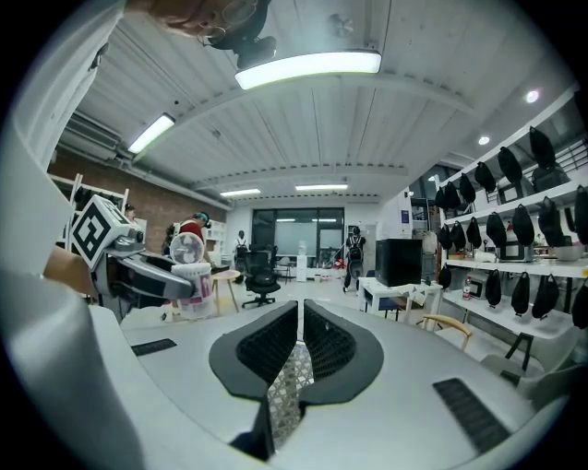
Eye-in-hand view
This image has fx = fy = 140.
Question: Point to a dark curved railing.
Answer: No dark curved railing in view.

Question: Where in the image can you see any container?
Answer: (201,287)

